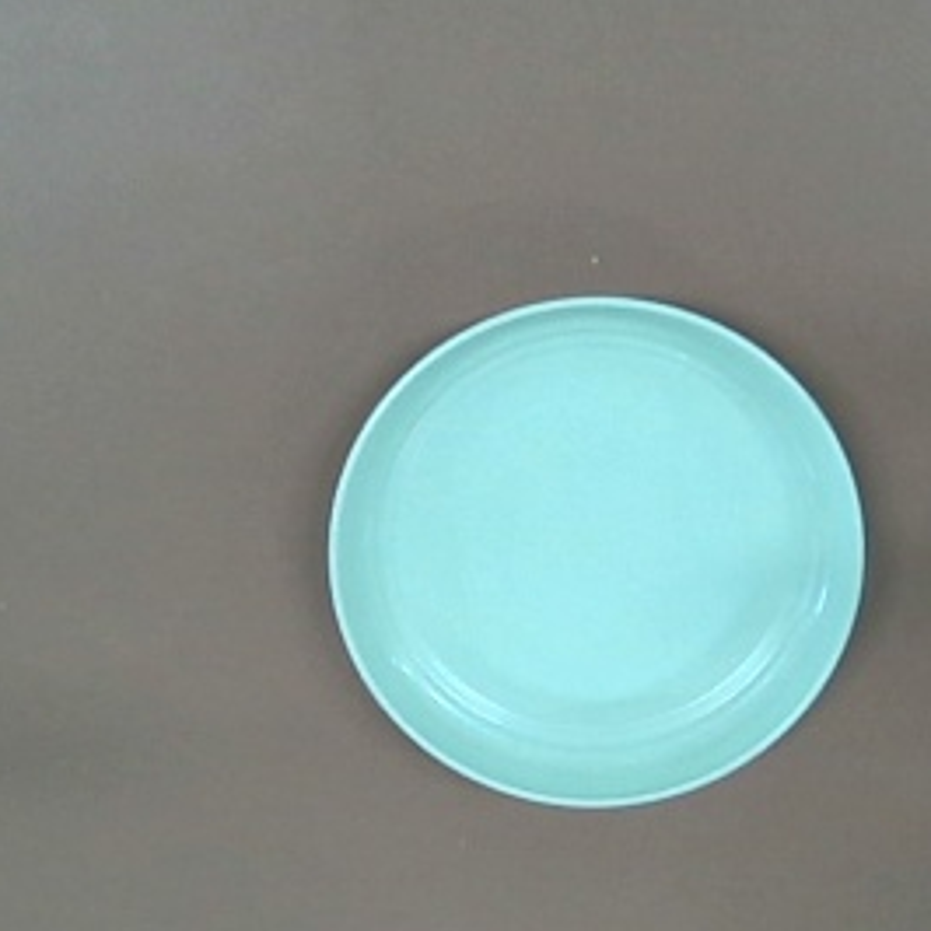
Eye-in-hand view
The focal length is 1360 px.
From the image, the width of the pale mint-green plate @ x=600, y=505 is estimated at 19.7 centimeters.
